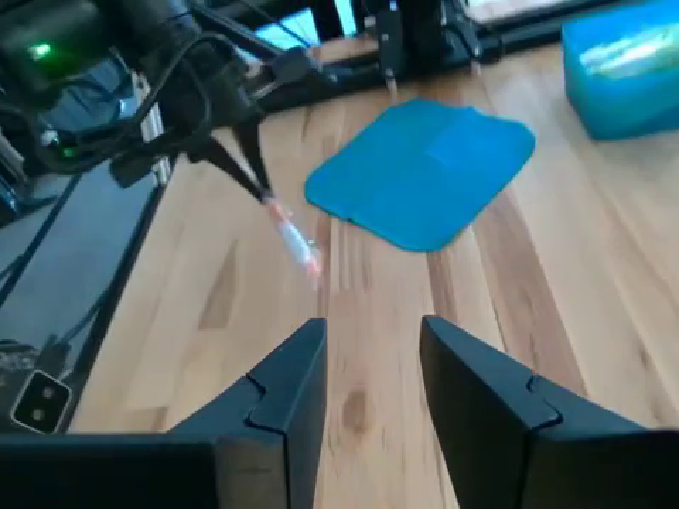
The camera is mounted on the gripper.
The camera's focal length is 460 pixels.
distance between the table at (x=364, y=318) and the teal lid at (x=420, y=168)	18.6 cm.
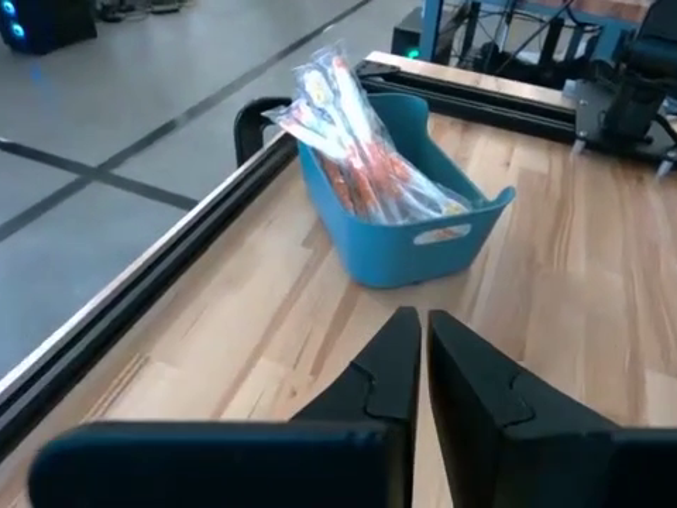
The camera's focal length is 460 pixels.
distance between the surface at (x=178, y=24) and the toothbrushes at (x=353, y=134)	381.9 cm.
